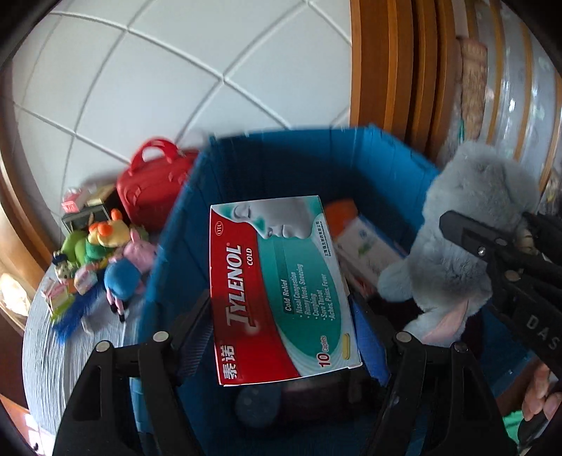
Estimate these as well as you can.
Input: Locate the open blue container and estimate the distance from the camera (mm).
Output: (x=281, y=151), 458 mm
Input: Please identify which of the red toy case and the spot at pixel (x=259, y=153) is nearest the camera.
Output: spot at pixel (x=259, y=153)
